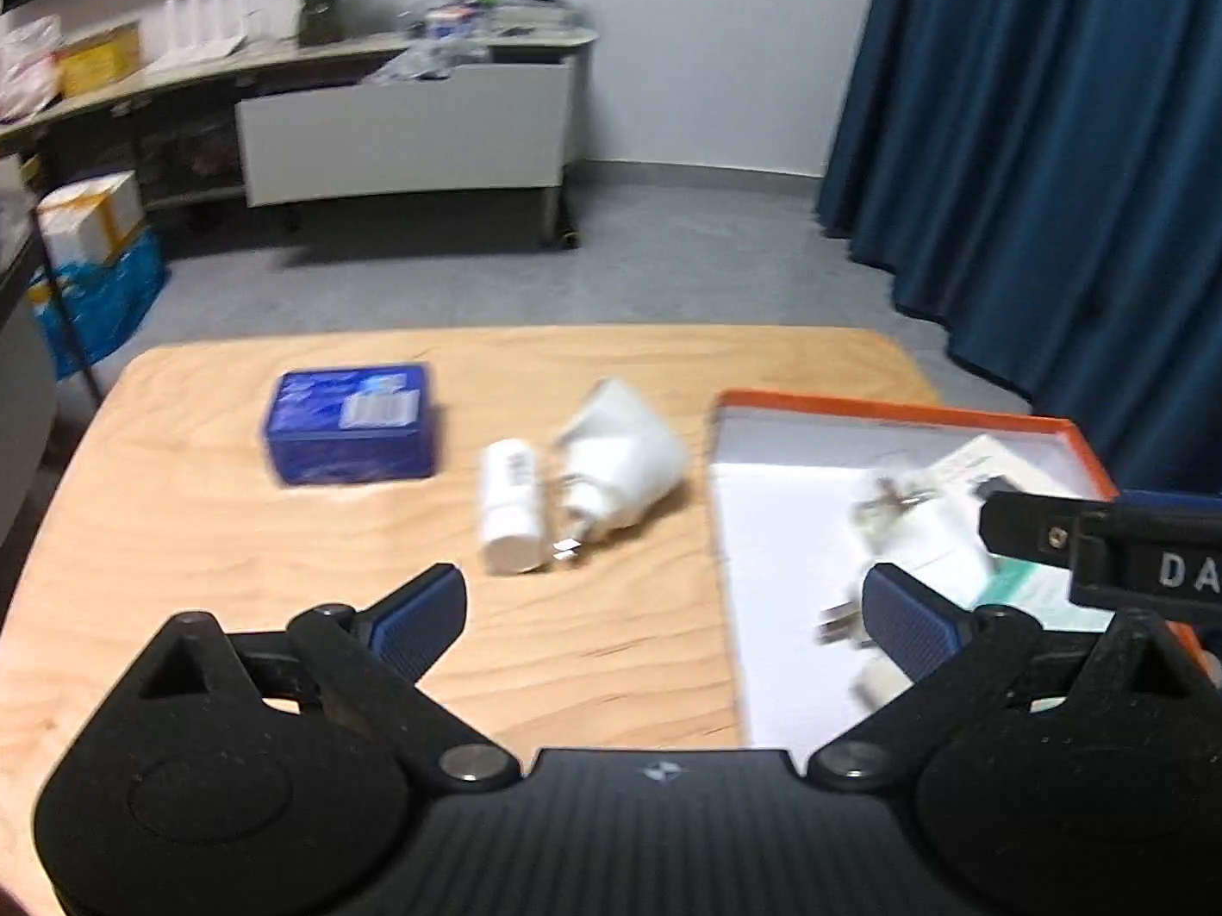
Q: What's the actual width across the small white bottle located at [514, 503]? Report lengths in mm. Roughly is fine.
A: 29 mm wide.
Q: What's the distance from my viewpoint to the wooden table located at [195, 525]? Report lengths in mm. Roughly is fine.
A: Roughly 248 mm.
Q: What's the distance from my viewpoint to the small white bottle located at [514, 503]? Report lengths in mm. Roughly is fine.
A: Approximately 259 mm.
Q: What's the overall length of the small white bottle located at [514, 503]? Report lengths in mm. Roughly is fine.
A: I'd guess 59 mm.
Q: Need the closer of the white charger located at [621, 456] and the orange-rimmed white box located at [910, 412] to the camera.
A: I'd say the white charger.
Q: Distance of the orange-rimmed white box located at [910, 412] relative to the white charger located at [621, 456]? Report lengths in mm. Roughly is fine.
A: The distance is about 155 mm.
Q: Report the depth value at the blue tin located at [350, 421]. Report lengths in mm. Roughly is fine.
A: The camera is 276 mm from the blue tin located at [350, 421].
